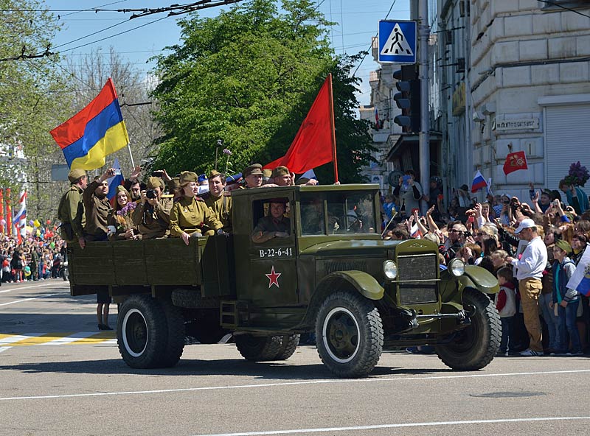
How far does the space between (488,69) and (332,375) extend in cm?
1535

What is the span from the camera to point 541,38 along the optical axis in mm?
25625

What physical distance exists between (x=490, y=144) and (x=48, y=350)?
12.2 metres

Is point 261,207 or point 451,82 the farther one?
point 451,82

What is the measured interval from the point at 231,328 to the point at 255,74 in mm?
33243

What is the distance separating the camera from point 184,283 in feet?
46.5

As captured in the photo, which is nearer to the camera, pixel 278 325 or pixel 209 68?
pixel 278 325

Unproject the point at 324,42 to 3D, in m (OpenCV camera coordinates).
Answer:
(1.24, -7.49, 52.22)

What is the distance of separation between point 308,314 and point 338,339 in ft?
1.96

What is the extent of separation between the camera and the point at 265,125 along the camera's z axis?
148ft

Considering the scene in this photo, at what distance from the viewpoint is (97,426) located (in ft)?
31.6

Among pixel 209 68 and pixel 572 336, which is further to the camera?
pixel 209 68

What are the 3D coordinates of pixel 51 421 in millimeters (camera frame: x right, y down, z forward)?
(-1987, 1663, 10000)

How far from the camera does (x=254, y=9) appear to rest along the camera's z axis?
5038 cm

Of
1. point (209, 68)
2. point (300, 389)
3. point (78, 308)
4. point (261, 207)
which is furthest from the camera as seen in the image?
point (209, 68)

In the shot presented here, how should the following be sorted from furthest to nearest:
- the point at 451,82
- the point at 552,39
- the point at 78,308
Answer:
the point at 451,82, the point at 78,308, the point at 552,39

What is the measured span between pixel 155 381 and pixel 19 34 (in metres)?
41.4

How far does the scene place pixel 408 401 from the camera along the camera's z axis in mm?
10500

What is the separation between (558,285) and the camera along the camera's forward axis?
634 inches

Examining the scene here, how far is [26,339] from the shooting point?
864 inches

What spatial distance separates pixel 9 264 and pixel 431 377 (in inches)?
1862

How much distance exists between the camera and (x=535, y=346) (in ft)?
53.5

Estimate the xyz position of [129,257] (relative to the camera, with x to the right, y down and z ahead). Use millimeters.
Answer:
(-2010, 479, 14891)
